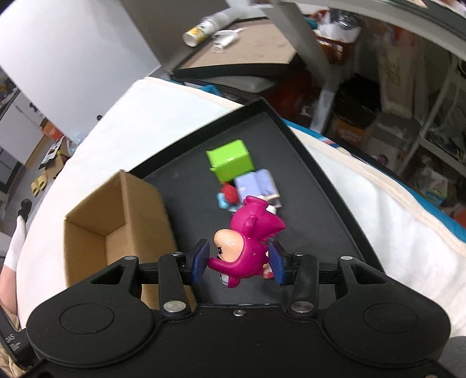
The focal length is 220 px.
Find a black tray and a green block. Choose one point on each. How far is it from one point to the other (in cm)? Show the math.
Black tray: pixel (322, 227), depth ~ 24.7 cm
Green block: pixel (230, 160), depth ~ 26.5 cm
Offset in the image plane ~ 13.9 cm
Depth offset = 26.5 - 24.7 = 1.8 cm
Total distance = sqrt(offset in the image plane**2 + depth offset**2) = sqrt(13.9**2 + 1.8**2) = 14.0 cm
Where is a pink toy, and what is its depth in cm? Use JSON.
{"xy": [241, 257], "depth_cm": 12.1}
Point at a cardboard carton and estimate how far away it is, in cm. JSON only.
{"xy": [105, 230], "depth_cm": 30.0}
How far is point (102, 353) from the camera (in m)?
0.033
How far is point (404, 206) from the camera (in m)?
0.214
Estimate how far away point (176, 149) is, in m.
0.333
